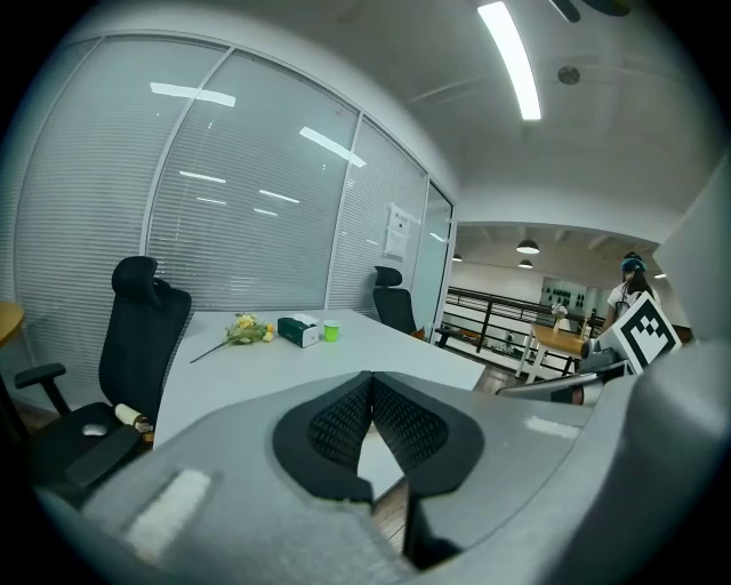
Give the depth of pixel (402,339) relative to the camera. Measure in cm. 84.6 centimeters
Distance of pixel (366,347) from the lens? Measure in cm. 69.9 centimeters
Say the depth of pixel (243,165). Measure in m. 0.679 meters
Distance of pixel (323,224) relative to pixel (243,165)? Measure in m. 0.594 meters
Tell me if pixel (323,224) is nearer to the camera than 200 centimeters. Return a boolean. true
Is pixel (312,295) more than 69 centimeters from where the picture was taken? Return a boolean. true
